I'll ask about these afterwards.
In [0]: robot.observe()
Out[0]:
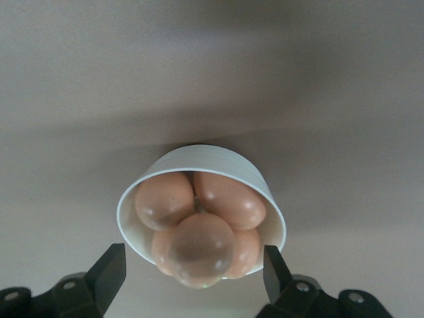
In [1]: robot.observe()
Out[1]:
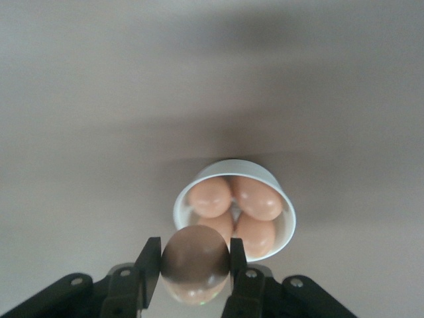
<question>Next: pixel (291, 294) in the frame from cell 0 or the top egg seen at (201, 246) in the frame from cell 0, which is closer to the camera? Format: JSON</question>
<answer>{"estimate": "pixel (291, 294) in the frame from cell 0"}</answer>
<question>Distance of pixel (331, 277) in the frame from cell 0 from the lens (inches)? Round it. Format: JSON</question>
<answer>{"estimate_in": 11}</answer>
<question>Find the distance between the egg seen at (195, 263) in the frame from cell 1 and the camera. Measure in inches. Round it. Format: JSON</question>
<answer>{"estimate_in": 6}</answer>
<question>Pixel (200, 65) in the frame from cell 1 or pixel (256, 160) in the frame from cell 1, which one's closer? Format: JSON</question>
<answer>{"estimate": "pixel (200, 65) in the frame from cell 1"}</answer>
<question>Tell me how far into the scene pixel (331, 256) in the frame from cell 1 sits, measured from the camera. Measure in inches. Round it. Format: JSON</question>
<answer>{"estimate_in": 13}</answer>
